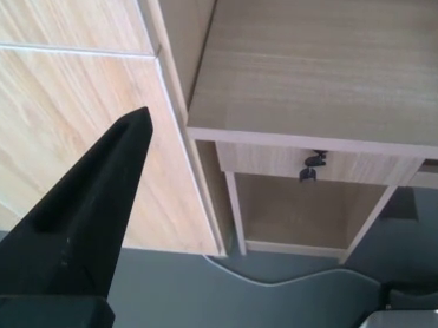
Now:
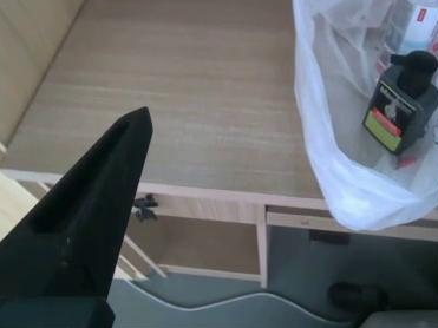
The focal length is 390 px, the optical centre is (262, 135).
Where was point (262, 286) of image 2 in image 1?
[340, 262]
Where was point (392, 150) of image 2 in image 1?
out of view
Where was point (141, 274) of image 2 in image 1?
[224, 250]
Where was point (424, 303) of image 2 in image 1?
out of view
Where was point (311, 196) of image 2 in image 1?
out of view
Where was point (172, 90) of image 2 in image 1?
[331, 56]
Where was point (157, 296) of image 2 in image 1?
[238, 273]
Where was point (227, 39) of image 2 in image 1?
[368, 11]
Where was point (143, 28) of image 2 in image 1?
[286, 1]
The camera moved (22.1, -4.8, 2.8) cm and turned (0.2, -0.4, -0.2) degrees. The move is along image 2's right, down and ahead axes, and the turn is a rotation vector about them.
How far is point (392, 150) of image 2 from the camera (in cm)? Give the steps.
Same point in image 1: out of view, so can't triangulate
Estimated depth ≈ 46.3 cm
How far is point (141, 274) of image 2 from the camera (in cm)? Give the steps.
Same point in image 1: (224, 250)
Lens distortion: small
With the camera's turn undone = (224, 250) rotated by (-0.2, 0.4, 0.2) degrees = (226, 251)
Disparity in x = 226 − 141 = 85 px
Pixels from centre = 226 − 262 = -36 px
Depth = (focal length × move right − pixels from centre × move ahead) / disparity = (390 × 22.1 − (-36) × 2.8) / 85 = (8619 − (-100.8)) / 85 = 8719.8 / 85 = 102.6 cm
